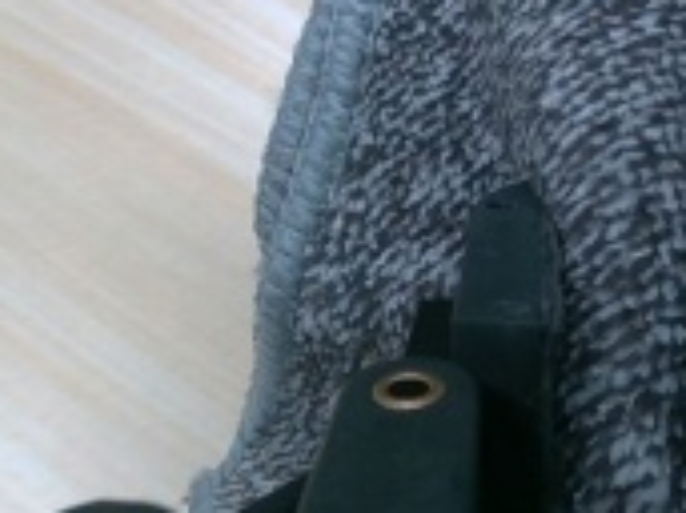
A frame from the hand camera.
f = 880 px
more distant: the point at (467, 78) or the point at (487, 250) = the point at (467, 78)
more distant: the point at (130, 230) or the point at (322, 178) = the point at (130, 230)
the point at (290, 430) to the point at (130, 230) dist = 5 in
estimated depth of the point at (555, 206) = 4 in
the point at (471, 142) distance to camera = 4 in
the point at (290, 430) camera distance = 4 in
